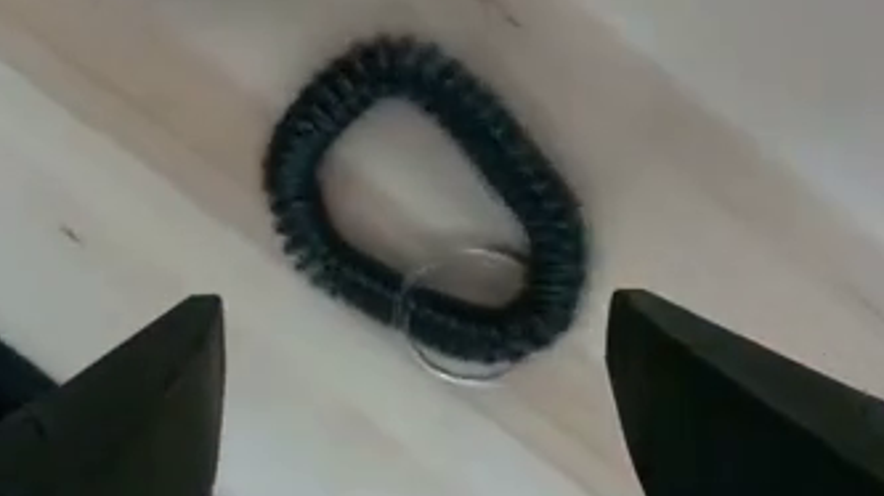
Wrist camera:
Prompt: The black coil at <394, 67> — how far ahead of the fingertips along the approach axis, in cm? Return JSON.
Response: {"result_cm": 3.0}

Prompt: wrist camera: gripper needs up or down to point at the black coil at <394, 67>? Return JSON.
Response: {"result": "up"}

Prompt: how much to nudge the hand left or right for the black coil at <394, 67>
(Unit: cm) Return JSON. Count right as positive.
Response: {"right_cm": -0.5}

